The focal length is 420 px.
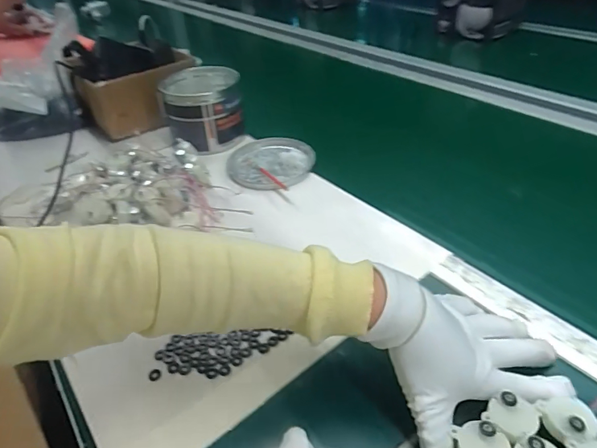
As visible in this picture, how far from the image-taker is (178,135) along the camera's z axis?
658 millimetres

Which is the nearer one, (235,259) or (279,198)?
(235,259)

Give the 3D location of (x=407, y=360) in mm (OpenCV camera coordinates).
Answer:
(76, 96, 303)

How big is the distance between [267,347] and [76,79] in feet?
1.837

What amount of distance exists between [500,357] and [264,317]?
0.645 ft

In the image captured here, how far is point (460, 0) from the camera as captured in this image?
1.085m

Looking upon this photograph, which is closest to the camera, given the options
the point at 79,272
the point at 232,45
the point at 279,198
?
the point at 79,272

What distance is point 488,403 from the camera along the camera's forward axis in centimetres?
32.3

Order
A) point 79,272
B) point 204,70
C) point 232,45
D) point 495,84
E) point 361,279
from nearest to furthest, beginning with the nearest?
point 79,272, point 361,279, point 204,70, point 495,84, point 232,45

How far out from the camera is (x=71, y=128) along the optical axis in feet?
2.401

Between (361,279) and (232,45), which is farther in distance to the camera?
(232,45)

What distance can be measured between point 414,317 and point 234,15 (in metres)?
1.397

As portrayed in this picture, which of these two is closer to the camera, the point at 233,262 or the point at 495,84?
the point at 233,262

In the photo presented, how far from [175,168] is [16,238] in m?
0.343

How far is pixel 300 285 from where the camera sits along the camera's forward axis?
296 millimetres

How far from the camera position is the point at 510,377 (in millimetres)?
341

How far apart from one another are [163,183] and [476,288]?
0.399 metres

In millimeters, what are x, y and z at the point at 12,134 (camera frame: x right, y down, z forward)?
(-510, -160, 729)

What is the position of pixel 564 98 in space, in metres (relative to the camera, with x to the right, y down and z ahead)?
(0.483, -0.228, 0.773)

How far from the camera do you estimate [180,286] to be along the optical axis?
0.295 meters

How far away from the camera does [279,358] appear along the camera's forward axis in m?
0.381

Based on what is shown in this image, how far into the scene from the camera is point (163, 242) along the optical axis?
30.0cm

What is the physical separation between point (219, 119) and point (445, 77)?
0.515 m
